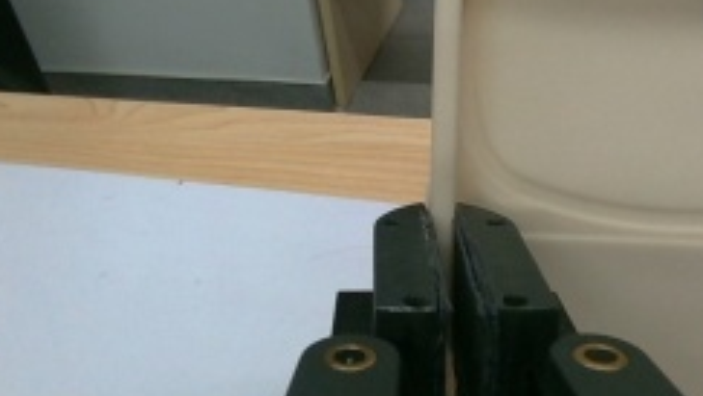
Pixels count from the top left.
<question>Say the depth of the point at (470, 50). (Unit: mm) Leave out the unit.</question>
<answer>126</answer>
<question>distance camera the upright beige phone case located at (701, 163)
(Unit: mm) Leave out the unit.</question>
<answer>116</answer>
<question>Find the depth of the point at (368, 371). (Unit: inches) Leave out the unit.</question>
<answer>2.7</answer>
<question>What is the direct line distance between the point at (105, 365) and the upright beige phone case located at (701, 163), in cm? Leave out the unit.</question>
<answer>19.3</answer>
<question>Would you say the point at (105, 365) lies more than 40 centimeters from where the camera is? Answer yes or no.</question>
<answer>No</answer>
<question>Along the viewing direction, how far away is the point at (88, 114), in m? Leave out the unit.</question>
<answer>0.402</answer>
